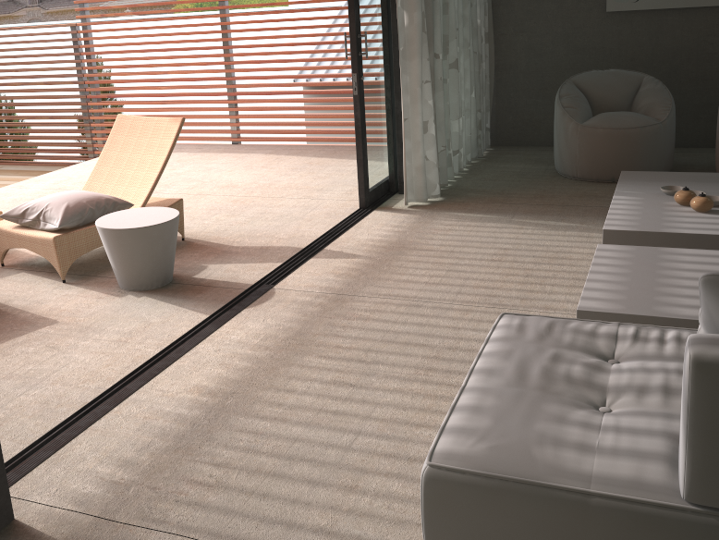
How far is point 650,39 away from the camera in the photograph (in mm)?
7231

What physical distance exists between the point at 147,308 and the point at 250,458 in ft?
5.63

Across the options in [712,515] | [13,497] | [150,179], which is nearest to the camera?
[712,515]

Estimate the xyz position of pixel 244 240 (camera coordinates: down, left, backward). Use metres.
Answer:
(-0.20, 0.77, -5.45)

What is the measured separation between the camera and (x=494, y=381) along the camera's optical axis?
8.01 feet

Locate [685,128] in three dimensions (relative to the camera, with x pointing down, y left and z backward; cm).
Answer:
(-128, -292, -738)

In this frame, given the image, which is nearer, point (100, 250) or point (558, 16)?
point (100, 250)

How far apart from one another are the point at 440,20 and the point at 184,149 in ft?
13.1

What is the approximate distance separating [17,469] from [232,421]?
0.77m

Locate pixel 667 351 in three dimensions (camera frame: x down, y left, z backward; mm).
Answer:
(247, -940, -2562)

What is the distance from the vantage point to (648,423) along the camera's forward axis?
2.19 meters

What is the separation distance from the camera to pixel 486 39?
7566 mm

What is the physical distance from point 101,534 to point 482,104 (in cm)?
581

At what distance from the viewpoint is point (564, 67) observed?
24.8 ft

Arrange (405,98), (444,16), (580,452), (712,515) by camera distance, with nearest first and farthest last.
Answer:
(712,515), (580,452), (405,98), (444,16)

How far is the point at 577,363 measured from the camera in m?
2.51

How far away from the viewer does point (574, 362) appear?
2515 mm

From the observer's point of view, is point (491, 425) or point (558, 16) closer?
point (491, 425)

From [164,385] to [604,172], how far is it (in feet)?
13.5

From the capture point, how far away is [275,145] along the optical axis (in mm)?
8903

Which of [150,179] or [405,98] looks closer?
[150,179]

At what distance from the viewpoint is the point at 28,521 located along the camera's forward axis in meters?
2.57

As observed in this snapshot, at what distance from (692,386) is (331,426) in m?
1.52
